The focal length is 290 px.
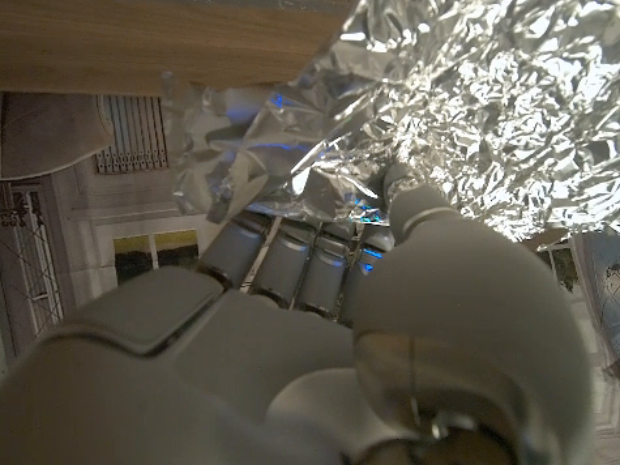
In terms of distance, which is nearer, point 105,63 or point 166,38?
point 166,38

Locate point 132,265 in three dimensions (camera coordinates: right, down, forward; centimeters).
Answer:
(-36.0, 6.4, 61.7)

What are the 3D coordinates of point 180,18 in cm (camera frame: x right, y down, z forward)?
(-16.2, -25.0, 39.0)

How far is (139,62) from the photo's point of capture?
0.478 metres

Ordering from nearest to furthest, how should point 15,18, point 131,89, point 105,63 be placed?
point 15,18
point 105,63
point 131,89

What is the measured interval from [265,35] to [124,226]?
1.443 feet

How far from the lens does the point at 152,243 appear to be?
619 mm

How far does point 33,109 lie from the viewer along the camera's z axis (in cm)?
57.0

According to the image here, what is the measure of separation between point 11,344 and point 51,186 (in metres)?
0.289

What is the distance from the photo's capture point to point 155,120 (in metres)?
0.614

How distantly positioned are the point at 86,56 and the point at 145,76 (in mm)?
78

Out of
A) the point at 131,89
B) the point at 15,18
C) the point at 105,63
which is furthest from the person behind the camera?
the point at 131,89

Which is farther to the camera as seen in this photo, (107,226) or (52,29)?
(107,226)

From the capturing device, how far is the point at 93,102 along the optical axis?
1.954 ft

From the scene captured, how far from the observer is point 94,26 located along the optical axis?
40.3 cm

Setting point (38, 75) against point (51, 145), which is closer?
point (38, 75)

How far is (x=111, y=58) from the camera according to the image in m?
0.467

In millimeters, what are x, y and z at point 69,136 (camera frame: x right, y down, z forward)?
(-448, -165, 583)

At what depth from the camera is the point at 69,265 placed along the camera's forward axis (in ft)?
1.966

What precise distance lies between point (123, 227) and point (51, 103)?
23.5 centimetres

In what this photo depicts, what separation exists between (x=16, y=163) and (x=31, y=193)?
5.2 centimetres

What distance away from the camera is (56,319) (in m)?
0.595

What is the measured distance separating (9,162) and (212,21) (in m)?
0.468
